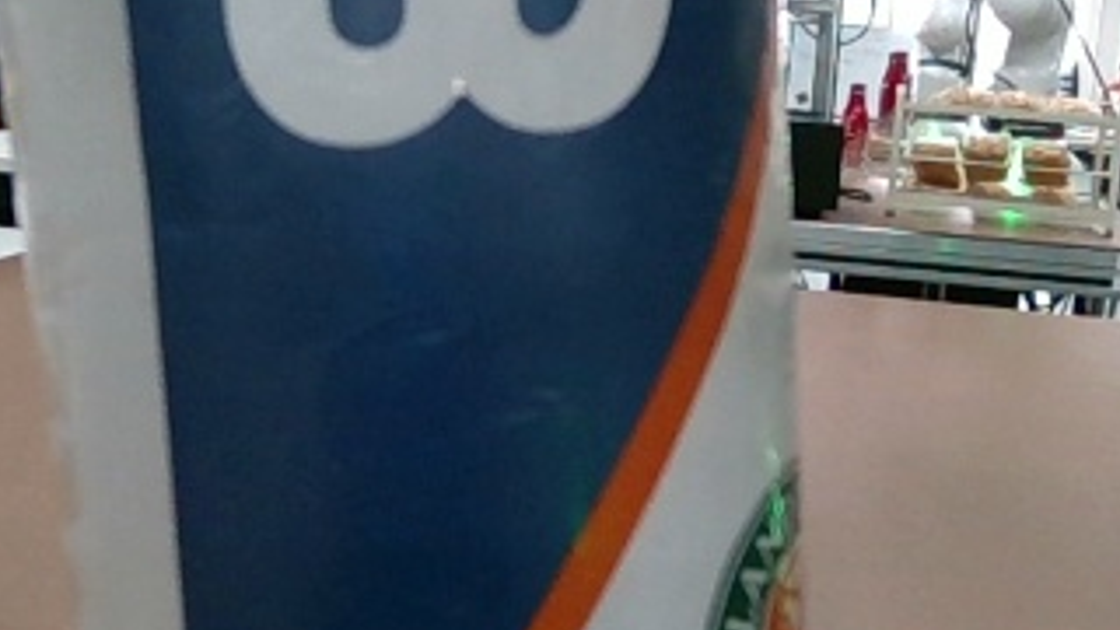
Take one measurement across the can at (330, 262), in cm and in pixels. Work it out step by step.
Actual size ≈ 5.7 cm
Edge pixels: (33, 273), (785, 246)
Apparent size = sqrt((785 - 33)^2 + (273 - 246)^2) = 752 px
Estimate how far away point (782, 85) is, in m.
0.108
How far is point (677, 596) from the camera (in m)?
0.102
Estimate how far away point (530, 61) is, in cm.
9.3
